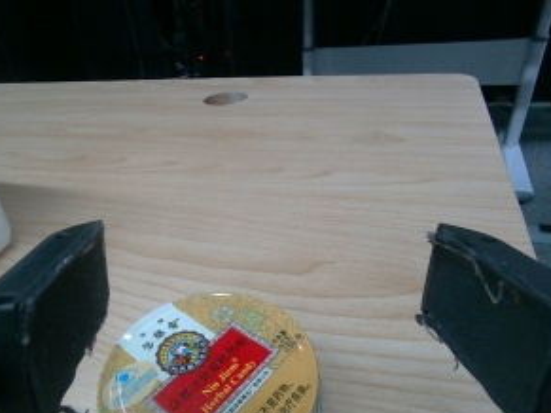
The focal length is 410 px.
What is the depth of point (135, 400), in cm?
12.5
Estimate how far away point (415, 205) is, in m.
0.239
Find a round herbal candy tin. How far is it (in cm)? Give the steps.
Position in the image: (209, 391)
Edge pixels: (103, 374), (317, 374)
Span in the image = 317 - 103 = 214 px
Actual span: about 6.9 cm
Depth = focal length * actual span / span in the image = 410 * 6.9 / 214 = 13.2 cm
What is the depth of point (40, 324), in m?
0.068
